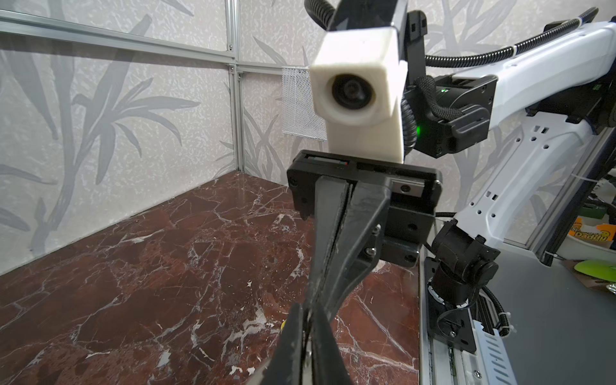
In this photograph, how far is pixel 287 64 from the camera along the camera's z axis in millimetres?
729

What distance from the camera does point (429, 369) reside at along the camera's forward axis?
324 mm

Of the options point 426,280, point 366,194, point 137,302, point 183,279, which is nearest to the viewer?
point 366,194

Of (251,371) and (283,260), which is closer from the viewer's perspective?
(251,371)

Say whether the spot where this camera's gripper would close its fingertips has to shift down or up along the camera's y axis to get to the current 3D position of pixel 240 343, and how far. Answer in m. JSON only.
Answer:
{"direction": "down", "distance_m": 0.166}

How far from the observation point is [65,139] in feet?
1.500

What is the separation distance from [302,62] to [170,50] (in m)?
0.374

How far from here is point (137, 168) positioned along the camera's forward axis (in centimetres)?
59.4

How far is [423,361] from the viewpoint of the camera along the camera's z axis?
1.091 feet

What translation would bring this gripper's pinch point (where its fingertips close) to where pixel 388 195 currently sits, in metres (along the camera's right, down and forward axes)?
(0.048, -0.049, 0.031)

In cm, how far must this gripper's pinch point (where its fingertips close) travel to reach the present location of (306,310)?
0.9

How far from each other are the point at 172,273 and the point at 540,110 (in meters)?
0.669

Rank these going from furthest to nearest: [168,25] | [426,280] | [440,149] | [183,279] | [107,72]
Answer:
[168,25] → [107,72] → [426,280] → [183,279] → [440,149]

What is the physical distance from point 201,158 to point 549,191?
103.0cm

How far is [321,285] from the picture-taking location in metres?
0.109

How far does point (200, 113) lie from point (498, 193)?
2.652 ft

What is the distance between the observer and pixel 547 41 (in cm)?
23.4

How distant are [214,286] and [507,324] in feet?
1.794

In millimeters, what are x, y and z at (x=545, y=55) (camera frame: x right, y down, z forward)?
(248, -132, 225)

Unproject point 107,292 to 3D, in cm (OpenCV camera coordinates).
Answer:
(-35.3, 16.6, 38.2)

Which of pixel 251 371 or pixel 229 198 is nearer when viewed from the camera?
pixel 251 371

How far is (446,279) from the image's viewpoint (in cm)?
39.5

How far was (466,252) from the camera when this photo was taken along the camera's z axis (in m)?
0.349

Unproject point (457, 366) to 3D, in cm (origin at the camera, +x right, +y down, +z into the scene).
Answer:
(22.9, 24.9, 32.8)

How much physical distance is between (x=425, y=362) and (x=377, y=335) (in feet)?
0.246

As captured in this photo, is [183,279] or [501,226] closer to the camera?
[501,226]

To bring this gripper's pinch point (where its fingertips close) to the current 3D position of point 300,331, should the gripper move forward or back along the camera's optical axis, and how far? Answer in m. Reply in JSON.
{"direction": "back", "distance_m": 0.019}
